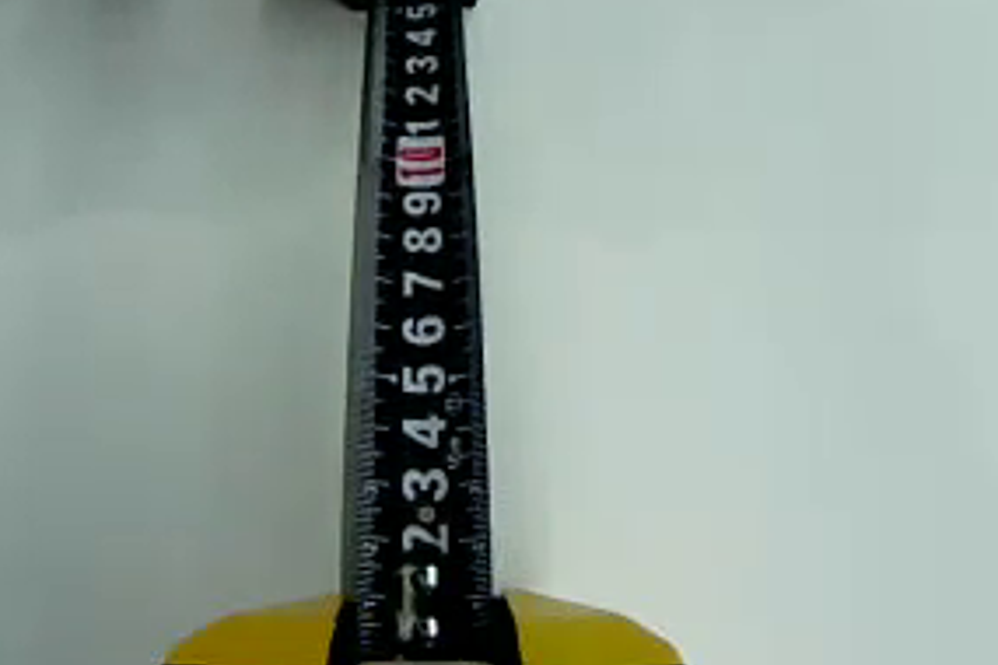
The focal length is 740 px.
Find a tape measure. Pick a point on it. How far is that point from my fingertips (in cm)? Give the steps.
Where the fingertips would meet: at (427, 588), depth ≈ 12.5 cm
Tape measure: at (418, 477), depth ≈ 12.7 cm
Ahead = object depth − fingertip depth = 12.7 − 12.5 = 0.2 cm
Right of the fingertips ≈ -0.2 cm
Down from the fingertips ≈ -2.1 cm
Total distance = √(ahead² + right² + down²) = √(0.2² + (-0.2)² + (-2.1)²) = 2.1 cm
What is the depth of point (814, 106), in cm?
18.1
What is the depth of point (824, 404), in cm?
14.2
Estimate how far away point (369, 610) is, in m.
0.113
